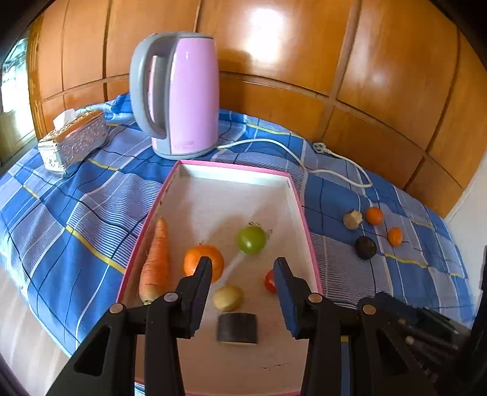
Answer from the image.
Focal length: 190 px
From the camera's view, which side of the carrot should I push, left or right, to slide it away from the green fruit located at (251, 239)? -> right
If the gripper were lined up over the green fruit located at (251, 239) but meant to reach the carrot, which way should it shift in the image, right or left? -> left
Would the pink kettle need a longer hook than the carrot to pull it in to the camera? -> yes
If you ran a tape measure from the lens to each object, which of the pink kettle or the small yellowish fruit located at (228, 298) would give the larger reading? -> the pink kettle
